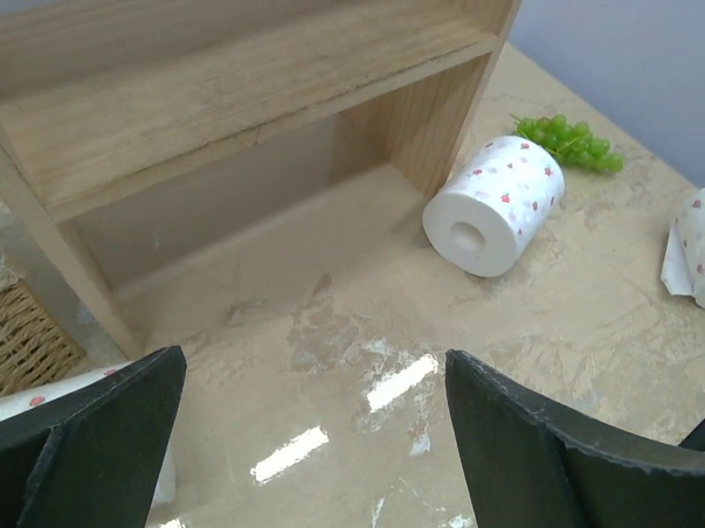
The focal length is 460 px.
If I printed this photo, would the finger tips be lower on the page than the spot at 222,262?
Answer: yes
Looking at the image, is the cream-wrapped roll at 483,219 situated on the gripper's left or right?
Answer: right
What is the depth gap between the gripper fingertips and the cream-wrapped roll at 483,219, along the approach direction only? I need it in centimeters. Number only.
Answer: 27
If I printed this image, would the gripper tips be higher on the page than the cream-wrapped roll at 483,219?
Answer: no
